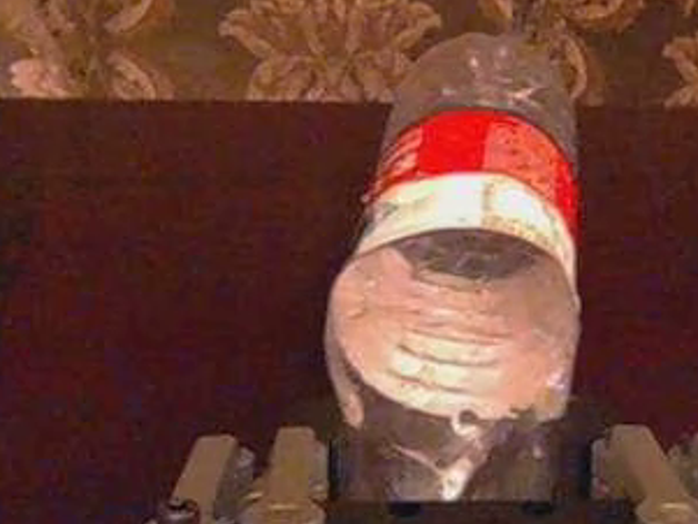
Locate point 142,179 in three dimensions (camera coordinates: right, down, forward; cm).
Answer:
(-7.8, -3.2, 35.1)

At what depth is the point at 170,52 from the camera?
124.7cm

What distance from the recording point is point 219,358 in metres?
0.271

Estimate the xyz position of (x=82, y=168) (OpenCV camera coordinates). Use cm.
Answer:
(-10.2, -3.6, 35.4)

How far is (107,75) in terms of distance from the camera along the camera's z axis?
49.40 inches

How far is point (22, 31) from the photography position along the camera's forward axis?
114.2 centimetres

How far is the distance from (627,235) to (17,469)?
218 mm

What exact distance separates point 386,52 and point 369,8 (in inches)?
2.65

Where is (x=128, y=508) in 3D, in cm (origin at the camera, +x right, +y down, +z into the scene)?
(-5.3, 5.9, 22.6)

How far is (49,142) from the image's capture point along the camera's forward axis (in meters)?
0.370

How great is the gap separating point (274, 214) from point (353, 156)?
5.5 centimetres

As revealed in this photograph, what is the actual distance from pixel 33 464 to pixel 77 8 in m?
1.102

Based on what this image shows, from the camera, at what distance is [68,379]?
261 millimetres

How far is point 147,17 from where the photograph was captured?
1225 millimetres

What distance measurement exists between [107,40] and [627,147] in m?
0.982

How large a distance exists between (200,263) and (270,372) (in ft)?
0.194

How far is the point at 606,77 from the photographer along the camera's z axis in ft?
4.414

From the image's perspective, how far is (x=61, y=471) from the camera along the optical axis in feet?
0.768
